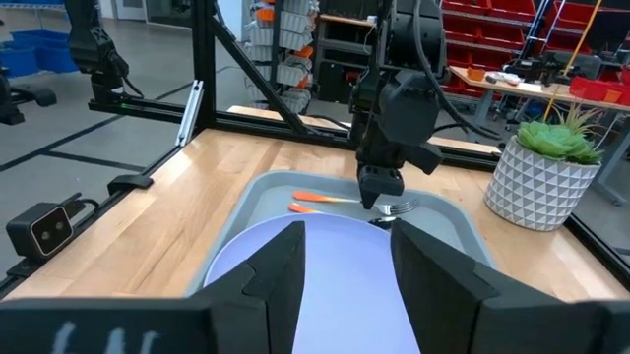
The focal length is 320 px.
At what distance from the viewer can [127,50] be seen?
439.2cm

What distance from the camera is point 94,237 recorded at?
0.383 m

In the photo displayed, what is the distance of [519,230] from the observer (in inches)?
20.44

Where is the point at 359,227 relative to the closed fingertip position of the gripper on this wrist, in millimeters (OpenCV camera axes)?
(48, 45, 326)

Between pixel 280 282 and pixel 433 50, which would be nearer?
pixel 280 282

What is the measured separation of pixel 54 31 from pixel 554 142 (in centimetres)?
461.5

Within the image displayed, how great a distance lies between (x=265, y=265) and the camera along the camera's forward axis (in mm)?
72

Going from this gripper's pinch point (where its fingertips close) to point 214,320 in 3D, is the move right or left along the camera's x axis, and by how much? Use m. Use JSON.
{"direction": "left", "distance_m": 0.022}

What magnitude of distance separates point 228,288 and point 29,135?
10.324 ft

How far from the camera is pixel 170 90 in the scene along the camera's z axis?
3.212 m

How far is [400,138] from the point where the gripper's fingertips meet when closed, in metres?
0.264

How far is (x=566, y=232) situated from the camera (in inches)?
21.03

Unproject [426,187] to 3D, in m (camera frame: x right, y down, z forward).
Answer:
(0.211, 0.013, 0.611)

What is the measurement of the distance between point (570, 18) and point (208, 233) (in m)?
4.873

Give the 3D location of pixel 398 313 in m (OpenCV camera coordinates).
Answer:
(0.088, 0.142, 0.343)

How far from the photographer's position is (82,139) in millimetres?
2402

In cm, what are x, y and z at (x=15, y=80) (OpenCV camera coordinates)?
(-294.2, -98.5, 310.3)

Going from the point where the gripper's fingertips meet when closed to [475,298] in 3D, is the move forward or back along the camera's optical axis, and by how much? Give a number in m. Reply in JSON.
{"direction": "back", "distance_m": 0.050}

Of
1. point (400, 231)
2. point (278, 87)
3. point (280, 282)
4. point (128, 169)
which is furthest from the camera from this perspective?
point (278, 87)

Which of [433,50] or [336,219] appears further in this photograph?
[336,219]

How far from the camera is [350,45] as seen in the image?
365.6 centimetres

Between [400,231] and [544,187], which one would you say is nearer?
[400,231]

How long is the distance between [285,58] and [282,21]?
0.360 m

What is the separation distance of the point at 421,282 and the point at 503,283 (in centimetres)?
2.2

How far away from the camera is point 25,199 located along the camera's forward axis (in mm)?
1732

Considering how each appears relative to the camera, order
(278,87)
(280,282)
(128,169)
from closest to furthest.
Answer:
(280,282) → (128,169) → (278,87)

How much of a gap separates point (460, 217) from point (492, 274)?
1.530 ft
